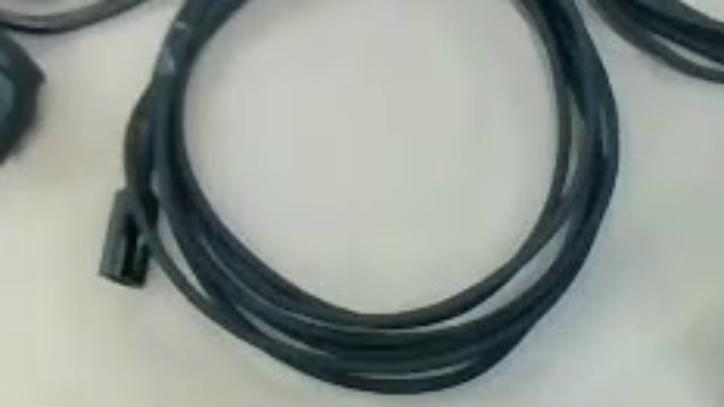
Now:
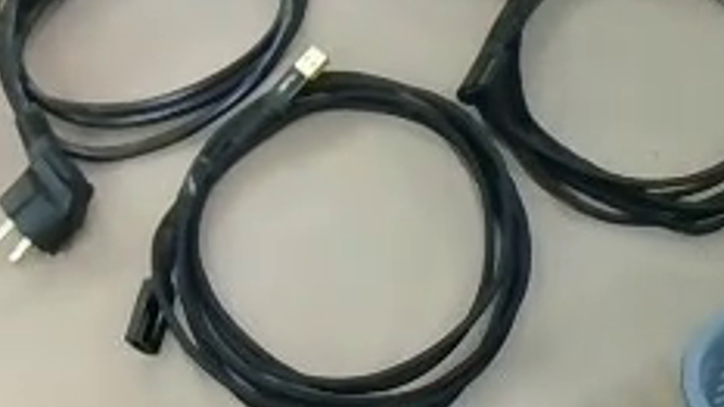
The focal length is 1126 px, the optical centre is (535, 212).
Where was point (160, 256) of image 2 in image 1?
[134, 159]
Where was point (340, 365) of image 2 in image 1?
[374, 296]
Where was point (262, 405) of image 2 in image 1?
[278, 348]
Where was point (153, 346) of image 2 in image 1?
[135, 278]
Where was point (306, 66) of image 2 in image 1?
out of view
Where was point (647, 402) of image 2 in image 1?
out of view
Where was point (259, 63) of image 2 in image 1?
out of view
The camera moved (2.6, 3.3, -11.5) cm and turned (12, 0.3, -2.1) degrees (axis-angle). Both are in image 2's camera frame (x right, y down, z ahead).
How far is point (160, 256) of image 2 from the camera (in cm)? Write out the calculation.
In image 1: (134, 159)
Lens distortion: too large to triangulate
Estimated depth ≈ 47.2 cm
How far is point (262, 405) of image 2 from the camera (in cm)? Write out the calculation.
In image 1: (278, 348)
Lens distortion: too large to triangulate
Estimated depth ≈ 44.7 cm
